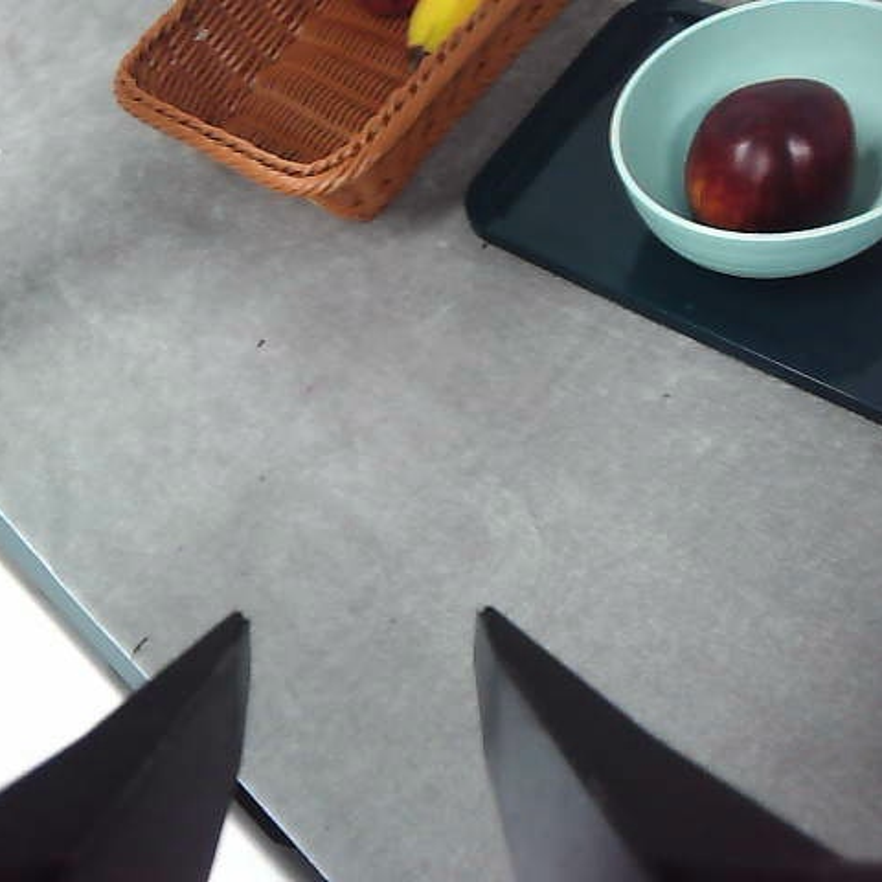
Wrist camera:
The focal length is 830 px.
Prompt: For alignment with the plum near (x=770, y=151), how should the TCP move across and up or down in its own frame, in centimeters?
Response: The alignment correction needed for the plum near (x=770, y=151) in the end effector's frame is 14.9 cm right and 6.0 cm up.

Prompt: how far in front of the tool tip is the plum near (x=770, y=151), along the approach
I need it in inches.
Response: The gripper's remaining advance to be level with the plum near (x=770, y=151) is 8.4 in.

